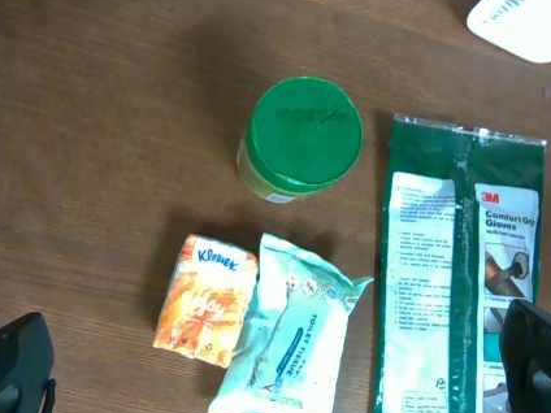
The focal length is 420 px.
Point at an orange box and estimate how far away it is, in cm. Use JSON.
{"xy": [215, 277], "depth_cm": 27.6}
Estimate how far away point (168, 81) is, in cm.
32.3
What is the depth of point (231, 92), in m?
0.329
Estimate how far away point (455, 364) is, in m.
0.308
